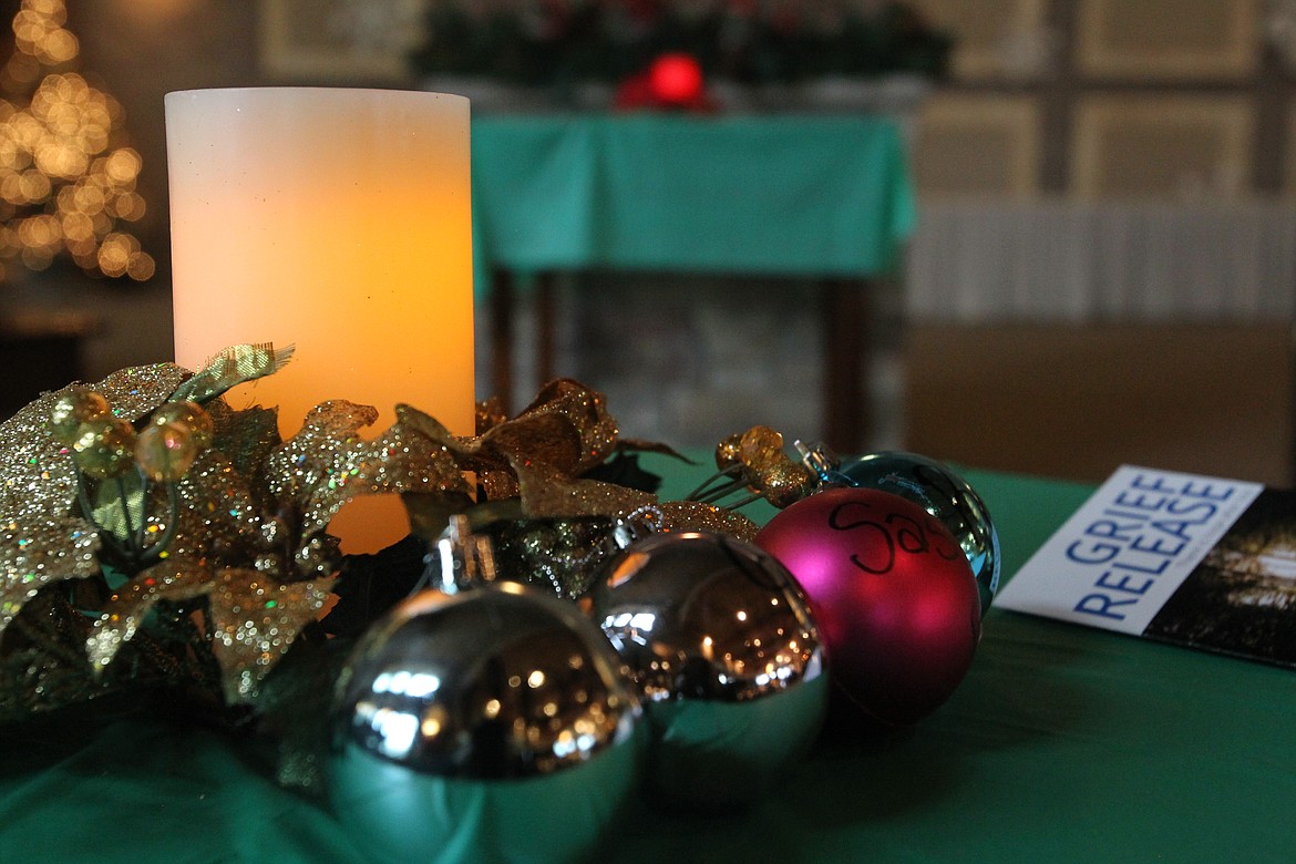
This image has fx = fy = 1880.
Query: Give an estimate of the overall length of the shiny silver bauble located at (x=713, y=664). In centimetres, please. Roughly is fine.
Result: 6
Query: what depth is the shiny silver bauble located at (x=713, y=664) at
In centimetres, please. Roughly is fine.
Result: 43
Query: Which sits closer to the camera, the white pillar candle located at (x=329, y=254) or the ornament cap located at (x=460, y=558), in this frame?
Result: ornament cap
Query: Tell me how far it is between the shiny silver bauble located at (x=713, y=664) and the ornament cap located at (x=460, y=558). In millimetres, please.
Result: 63
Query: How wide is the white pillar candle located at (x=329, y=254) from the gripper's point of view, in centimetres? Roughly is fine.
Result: 9
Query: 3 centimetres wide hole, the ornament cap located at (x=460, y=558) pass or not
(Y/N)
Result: Y
